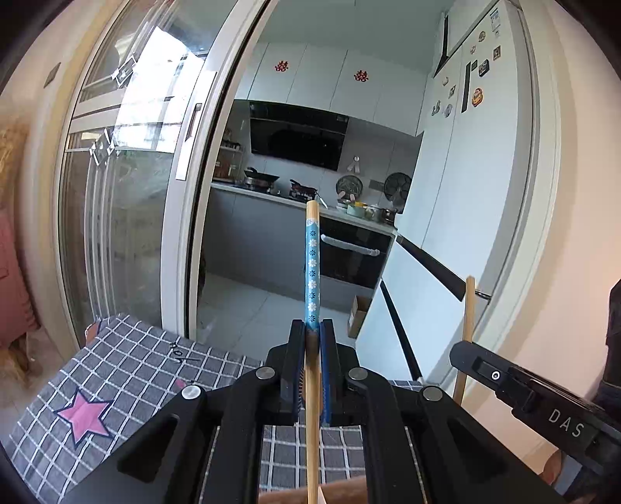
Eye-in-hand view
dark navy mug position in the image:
not in frame
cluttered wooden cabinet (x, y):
not visible
white fridge position in the image:
<477, 194>
